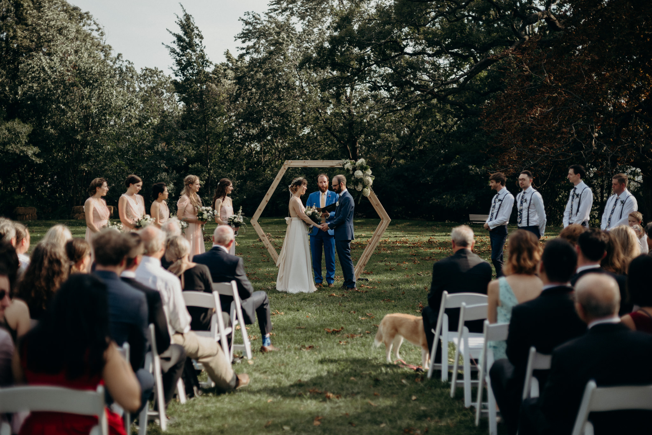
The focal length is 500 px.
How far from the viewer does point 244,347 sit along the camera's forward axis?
5883 mm

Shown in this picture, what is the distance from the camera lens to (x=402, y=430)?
3.97m

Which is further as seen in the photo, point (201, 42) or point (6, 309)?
point (201, 42)

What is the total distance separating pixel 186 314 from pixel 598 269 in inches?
133

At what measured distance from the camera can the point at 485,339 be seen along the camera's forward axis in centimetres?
359

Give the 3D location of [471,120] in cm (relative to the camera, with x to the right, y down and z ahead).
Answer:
(841, -559, 2914)

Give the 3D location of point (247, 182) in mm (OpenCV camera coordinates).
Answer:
(-5524, -2497, 35656)

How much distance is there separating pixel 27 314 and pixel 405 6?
22.2 m

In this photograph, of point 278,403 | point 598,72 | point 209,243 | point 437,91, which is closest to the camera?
point 278,403

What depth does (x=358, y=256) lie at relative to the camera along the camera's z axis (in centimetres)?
1564

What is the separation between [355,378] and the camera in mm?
5195

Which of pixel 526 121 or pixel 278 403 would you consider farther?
pixel 526 121

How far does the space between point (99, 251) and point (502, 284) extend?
2904 mm

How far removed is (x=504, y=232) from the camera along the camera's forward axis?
31.5 feet

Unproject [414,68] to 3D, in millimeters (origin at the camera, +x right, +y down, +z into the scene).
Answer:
(4365, -7293, 24750)

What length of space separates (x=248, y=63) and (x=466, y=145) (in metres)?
15.1

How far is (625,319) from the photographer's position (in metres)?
3.21

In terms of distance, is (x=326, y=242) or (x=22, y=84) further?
(x=22, y=84)

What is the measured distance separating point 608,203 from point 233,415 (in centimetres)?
711

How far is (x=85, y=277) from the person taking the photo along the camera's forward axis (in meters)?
2.45

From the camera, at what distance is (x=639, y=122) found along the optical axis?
1675 centimetres

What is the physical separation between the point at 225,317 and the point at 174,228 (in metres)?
1.11

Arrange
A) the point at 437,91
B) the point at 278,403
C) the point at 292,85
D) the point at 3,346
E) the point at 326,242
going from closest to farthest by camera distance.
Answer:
the point at 3,346, the point at 278,403, the point at 326,242, the point at 437,91, the point at 292,85
